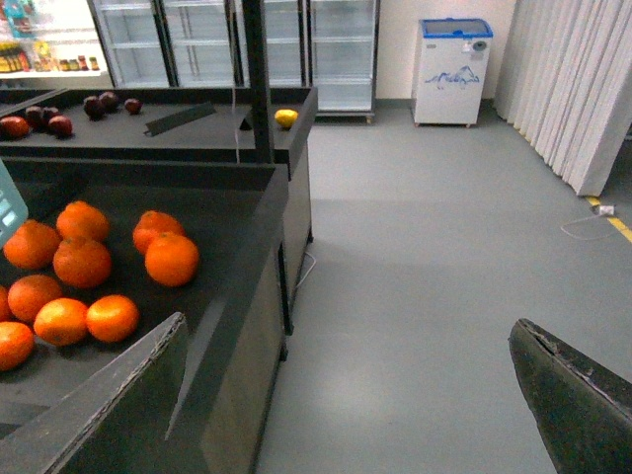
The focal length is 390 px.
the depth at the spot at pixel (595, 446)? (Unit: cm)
Maybe 7.4 cm.
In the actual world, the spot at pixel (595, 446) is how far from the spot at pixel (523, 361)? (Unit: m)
My estimate is 0.023 m.
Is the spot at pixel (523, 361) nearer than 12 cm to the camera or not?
yes
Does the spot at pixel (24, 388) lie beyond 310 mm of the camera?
yes
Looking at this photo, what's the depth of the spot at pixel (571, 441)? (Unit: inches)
Around 3.1 in.
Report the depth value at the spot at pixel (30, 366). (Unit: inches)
Estimated at 23.9 in.
